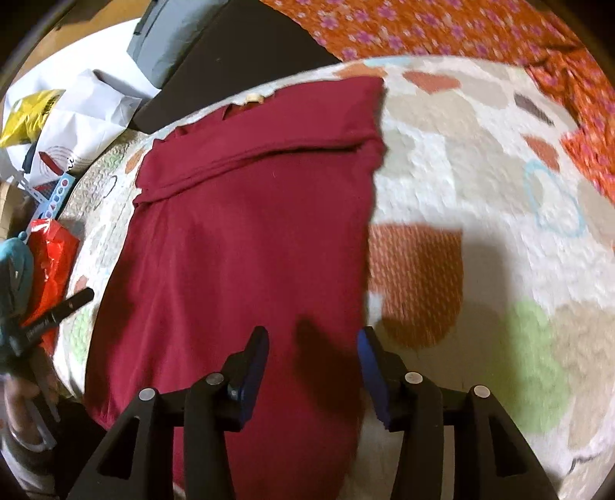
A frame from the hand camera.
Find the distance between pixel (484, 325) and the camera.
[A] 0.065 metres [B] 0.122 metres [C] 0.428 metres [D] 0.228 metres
B
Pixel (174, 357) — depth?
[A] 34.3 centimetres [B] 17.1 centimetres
B
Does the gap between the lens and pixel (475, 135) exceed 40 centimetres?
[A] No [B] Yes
A
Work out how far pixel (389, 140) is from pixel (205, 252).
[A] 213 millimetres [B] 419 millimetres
A
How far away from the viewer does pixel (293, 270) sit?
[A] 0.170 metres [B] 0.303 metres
A
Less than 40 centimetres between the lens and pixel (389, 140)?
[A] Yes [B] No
A
